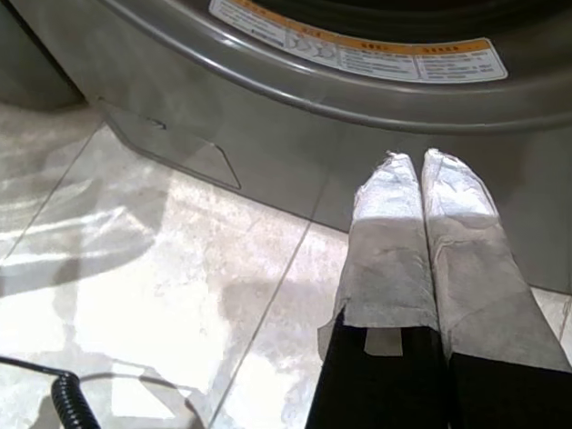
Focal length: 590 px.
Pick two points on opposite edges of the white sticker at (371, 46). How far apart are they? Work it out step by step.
Physical span ≈ 24.9 cm
Opposite edges: (213, 15), (507, 73)
Apparent span = √((507 - 213)² + (73 - 15)²) = 300 px
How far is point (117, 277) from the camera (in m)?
0.756
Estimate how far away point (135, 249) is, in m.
0.771
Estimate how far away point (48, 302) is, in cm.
74.4
